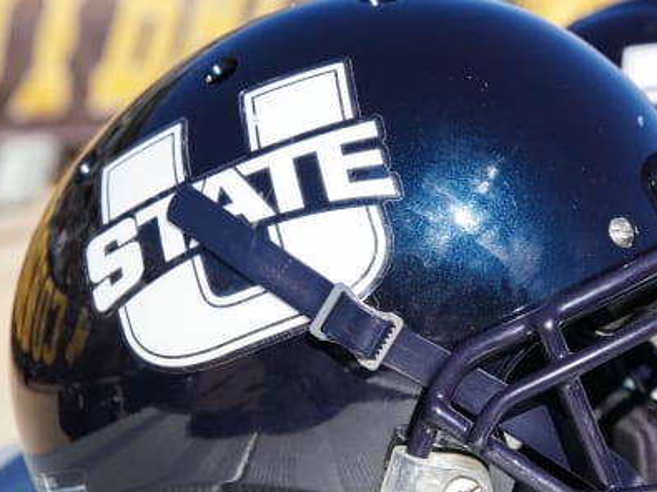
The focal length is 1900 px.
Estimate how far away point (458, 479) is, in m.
0.695
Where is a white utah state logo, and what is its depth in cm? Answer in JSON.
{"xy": [255, 196], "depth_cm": 69.9}
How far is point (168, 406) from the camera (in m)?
0.712
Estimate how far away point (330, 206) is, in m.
0.693
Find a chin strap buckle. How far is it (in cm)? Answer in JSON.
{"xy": [356, 326], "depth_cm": 67.8}
